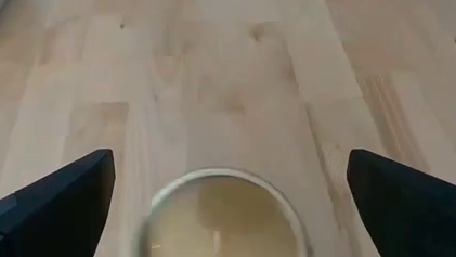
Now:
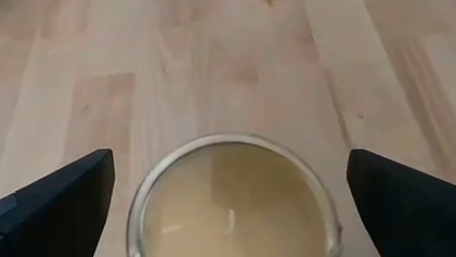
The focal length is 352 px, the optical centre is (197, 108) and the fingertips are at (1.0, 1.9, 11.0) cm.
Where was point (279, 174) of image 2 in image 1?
[260, 203]
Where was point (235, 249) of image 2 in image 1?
out of view
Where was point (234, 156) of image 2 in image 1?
[223, 187]
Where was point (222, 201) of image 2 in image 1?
[211, 226]
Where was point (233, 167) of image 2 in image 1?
[221, 197]
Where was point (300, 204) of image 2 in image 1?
[276, 230]
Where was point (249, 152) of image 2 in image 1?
[235, 184]
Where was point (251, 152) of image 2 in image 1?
[237, 184]
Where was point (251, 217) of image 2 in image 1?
[235, 240]
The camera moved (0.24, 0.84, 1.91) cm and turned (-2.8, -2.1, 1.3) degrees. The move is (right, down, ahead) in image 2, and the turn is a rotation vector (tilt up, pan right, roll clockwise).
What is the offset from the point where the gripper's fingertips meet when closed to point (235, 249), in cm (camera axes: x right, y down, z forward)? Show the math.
In image 1: out of view, so can't triangulate
Depth: about 9.3 cm
Right of the camera = (x - centre x) * depth / focal length = (235 - 197) * 9.3 / 352 = 1.0 cm
Down from the camera = (y - centre y) * depth / focal length = (249 - 108) * 9.3 / 352 = 3.7 cm
Offset = (right, down, depth) - fingertips = (1.0, 3.7, 9.3) - (1.0, 1.9, 11.0) = (0.0, 1.8, -1.7) cm
Would closing now pinch that exact spot? maybe
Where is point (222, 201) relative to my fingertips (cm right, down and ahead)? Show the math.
In image 1: (211, 226)
Lens distortion: small
Corrected for the turn = (211, 226) rotated by (2.8, 2.1, -1.3) degrees = (226, 207)
Parallax in y = 207 - 201 = 6 px, too small to triangulate
Depth: about 9.9 cm
Right of the camera = (x - centre x) * depth / focal length = (222 - 197) * 9.9 / 352 = 0.7 cm
Down from the camera = (y - centre y) * depth / focal length = (201 - 108) * 9.9 / 352 = 2.6 cm
Offset = (right, down, depth) - fingertips = (0.7, 2.6, 9.9) - (1.0, 1.9, 11.0) = (-0.3, 0.7, -1.1) cm
Would closing now pinch that exact spot? yes
